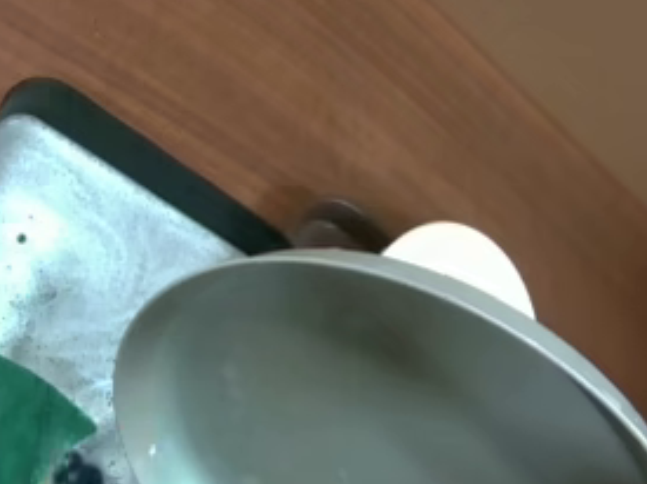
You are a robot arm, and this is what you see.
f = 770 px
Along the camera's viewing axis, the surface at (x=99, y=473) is 14.3 in out.
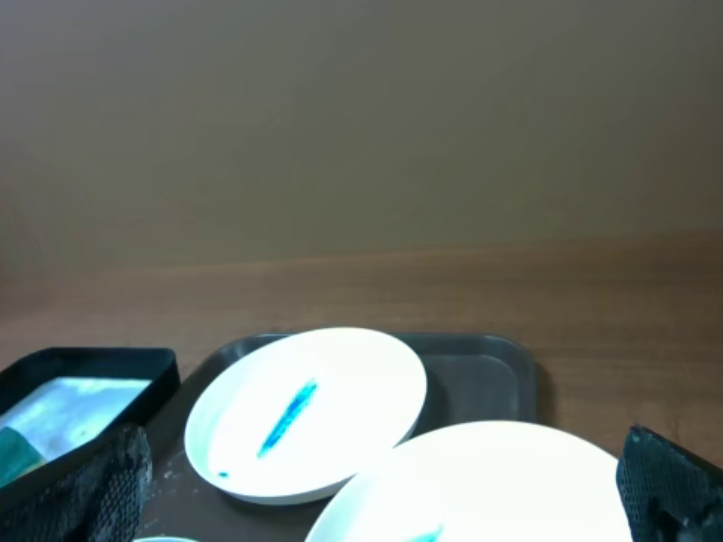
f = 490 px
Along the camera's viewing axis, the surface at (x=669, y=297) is 17.0 in out.
